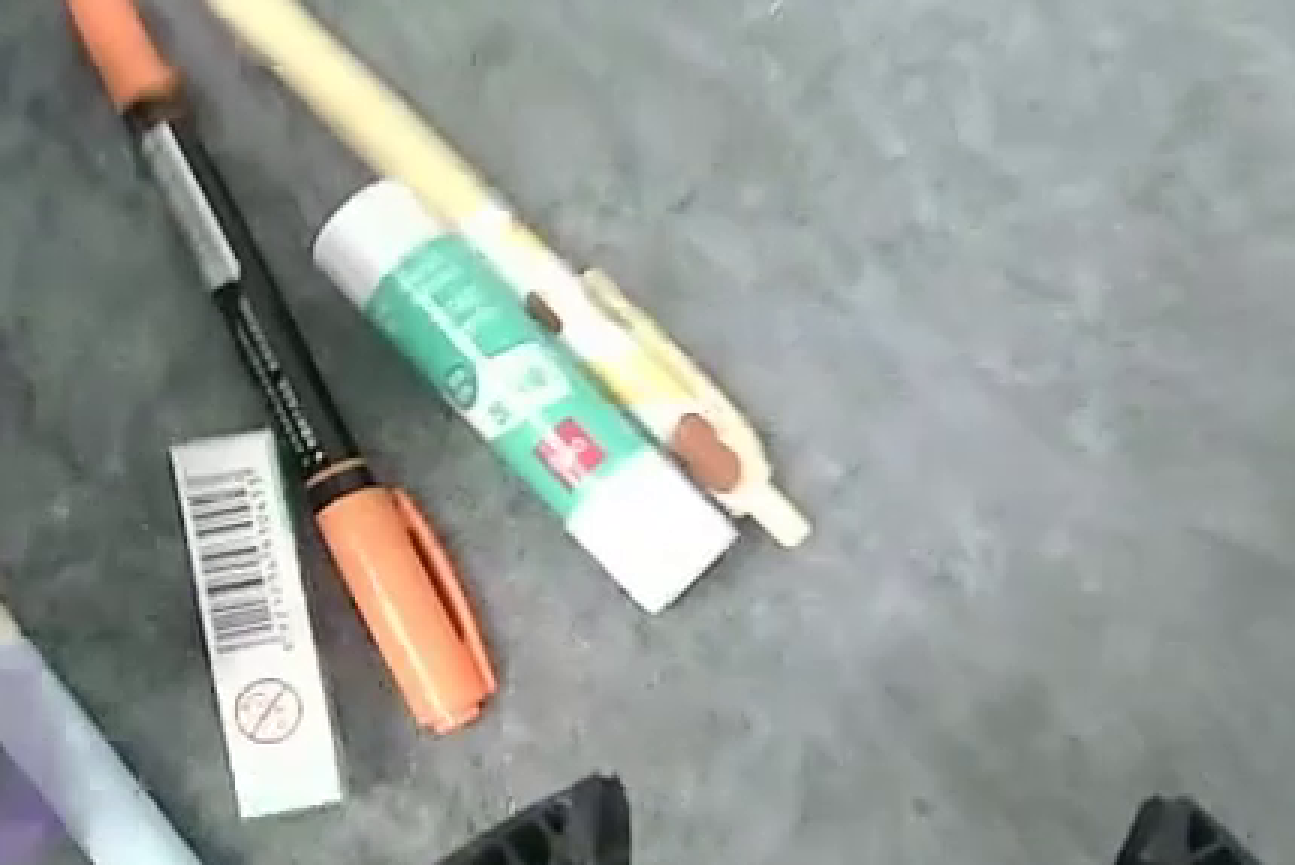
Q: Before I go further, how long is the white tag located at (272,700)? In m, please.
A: My estimate is 0.058 m.
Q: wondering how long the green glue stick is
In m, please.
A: around 0.082 m
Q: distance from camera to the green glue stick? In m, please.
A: Around 0.215 m.
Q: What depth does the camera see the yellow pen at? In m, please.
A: The depth is 0.227 m.
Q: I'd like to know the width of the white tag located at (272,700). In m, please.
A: Looks like 0.015 m.
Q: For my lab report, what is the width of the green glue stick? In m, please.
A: Best guess: 0.018 m.
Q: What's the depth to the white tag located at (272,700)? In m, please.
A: Roughly 0.206 m.
